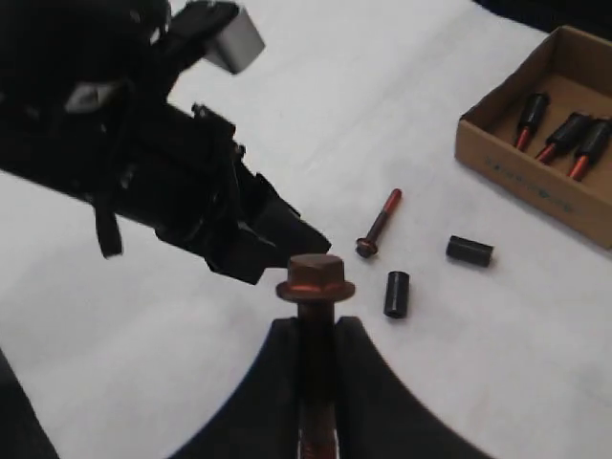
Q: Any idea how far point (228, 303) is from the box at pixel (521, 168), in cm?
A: roughly 26.3 centimetres
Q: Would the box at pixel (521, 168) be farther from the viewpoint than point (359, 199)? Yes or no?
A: no
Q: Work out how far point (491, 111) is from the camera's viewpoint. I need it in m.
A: Depth: 0.425 metres.
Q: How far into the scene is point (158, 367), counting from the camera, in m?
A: About 0.393 metres from the camera.
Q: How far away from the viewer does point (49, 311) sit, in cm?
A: Its depth is about 44.7 centimetres.
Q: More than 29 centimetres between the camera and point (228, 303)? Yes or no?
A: yes
